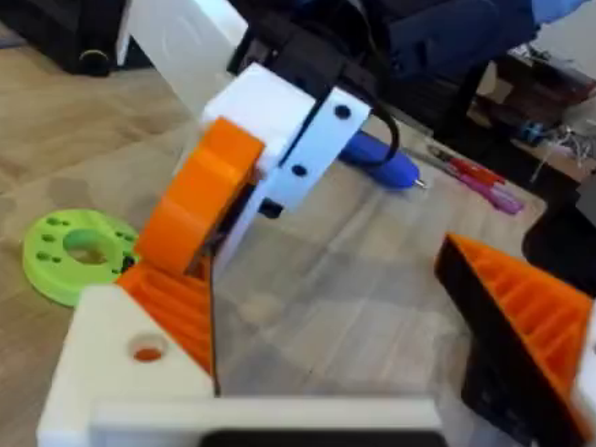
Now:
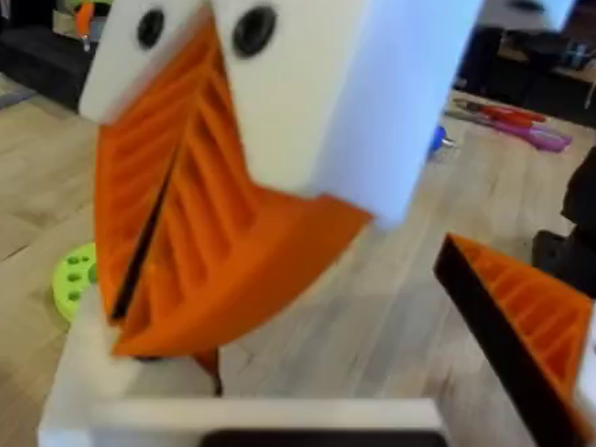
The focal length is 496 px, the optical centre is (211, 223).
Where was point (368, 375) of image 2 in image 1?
[323, 386]
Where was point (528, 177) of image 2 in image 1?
[484, 231]
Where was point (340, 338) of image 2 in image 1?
[300, 346]
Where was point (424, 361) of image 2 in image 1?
[375, 382]
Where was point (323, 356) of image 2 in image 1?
[283, 360]
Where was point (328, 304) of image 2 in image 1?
[292, 312]
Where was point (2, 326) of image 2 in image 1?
out of view
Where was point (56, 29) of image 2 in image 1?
out of view
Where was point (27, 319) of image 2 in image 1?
out of view
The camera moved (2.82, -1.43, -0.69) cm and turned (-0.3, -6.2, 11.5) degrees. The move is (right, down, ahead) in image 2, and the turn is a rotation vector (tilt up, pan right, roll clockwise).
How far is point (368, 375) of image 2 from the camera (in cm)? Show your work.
Match in image 1: (323, 386)
Lens distortion: small
Without the rotation = (323, 386) rotated by (0.3, 6.2, -11.5) degrees = (412, 357)
Parallax in x = 412 − 368 = 44 px
Pixels from centre = 412 − 211 = 201 px
Depth = (focal length × move right − pixels from centre × move ahead) / parallax = (496 × 2.82 − 201 × (-0.69)) / 44 = (1398.72 − (-138.69)) / 44 = 1537.41 / 44 = 34.9 cm
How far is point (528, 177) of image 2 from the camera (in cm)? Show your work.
Match in image 1: (484, 231)
Lens distortion: small
Without the rotation = (484, 231) rotated by (0.3, 6.2, -11.5) degrees = (554, 165)
Parallax in x = 554 − 528 = 26 px
Pixels from centre = 554 − 211 = 343 px
Depth = (focal length × move right − pixels from centre × move ahead) / parallax = (496 × 2.82 − 343 × (-0.69)) / 26 = (1398.72 − (-236.67)) / 26 = 1635.39 / 26 = 62.9 cm
